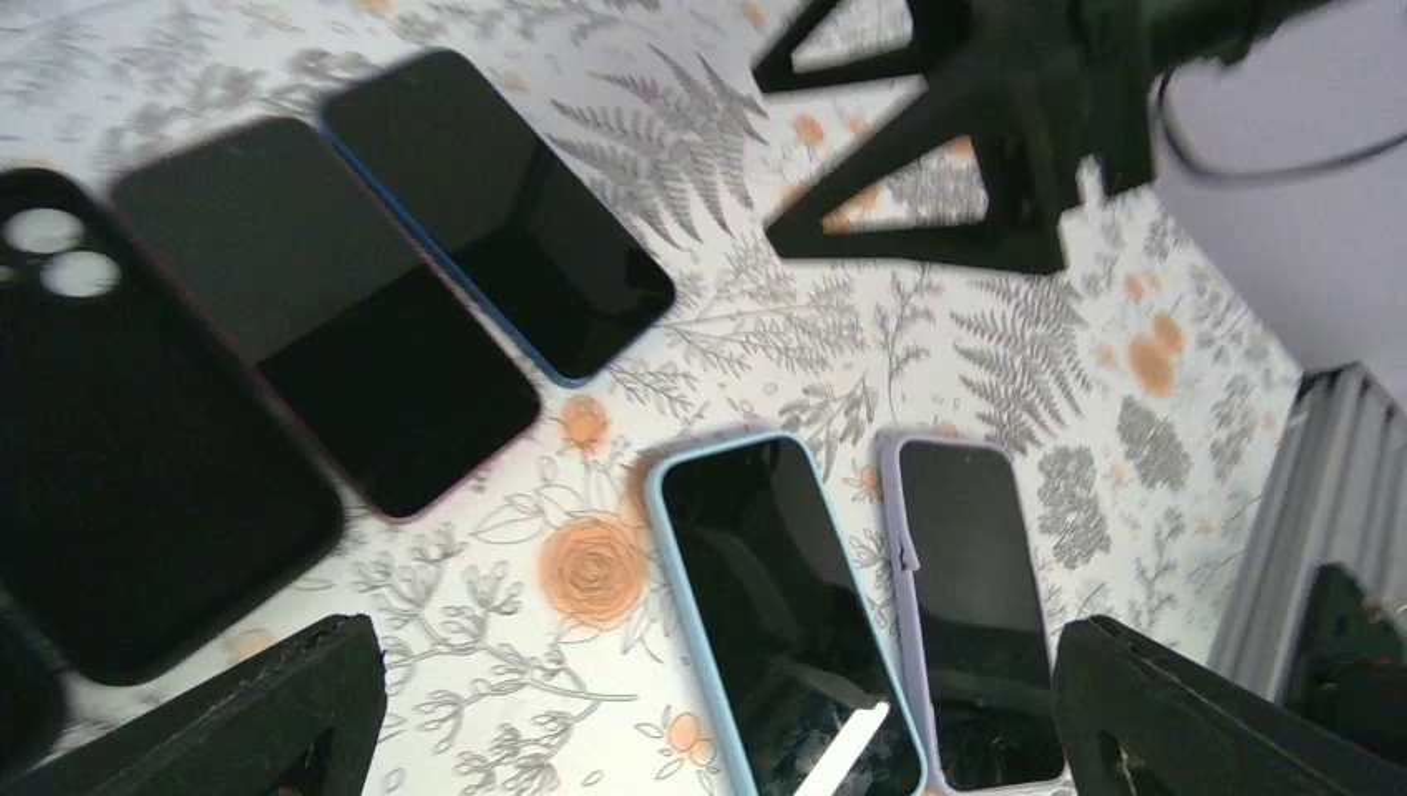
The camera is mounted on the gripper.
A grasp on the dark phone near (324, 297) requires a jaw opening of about 6.6cm.
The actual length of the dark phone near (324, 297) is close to 14.4cm.
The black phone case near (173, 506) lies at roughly 20.9cm from the camera.
